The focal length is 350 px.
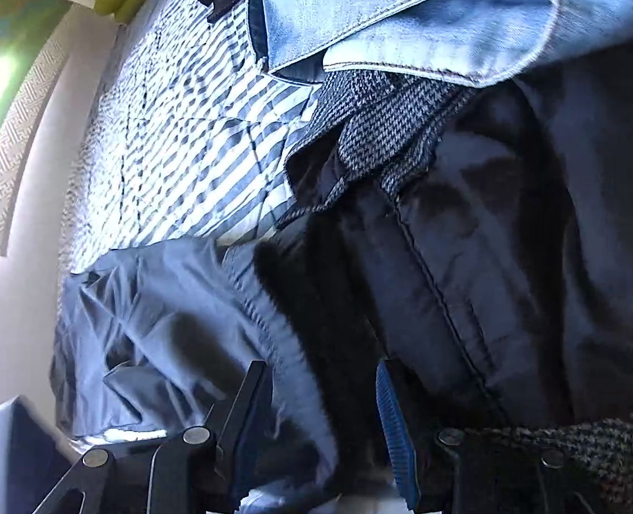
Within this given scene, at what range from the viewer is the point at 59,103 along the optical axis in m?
1.045

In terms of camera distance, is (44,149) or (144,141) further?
(44,149)

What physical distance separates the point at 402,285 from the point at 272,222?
0.106 metres

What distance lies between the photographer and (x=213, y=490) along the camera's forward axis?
6.1cm

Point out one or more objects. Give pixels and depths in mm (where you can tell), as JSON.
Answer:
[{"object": "pants", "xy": [142, 319]}, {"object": "tweed garment", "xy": [389, 117], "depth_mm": 127}]

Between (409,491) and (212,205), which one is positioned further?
(212,205)

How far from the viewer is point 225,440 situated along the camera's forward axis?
0.074 m

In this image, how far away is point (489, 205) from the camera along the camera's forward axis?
94 mm

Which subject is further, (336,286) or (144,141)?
(144,141)

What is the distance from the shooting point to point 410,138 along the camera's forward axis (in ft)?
0.404

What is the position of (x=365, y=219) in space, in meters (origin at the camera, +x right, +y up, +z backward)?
(0.020, 0.016, -0.142)

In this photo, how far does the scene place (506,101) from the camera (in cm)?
9.8

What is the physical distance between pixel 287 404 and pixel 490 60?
0.149 metres

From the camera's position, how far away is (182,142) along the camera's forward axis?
32.3cm

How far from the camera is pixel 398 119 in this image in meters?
0.124

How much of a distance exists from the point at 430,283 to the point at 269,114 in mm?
177

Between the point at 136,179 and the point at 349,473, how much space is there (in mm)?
428

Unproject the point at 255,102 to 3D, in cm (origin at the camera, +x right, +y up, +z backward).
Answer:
(-4.7, 12.0, -24.5)
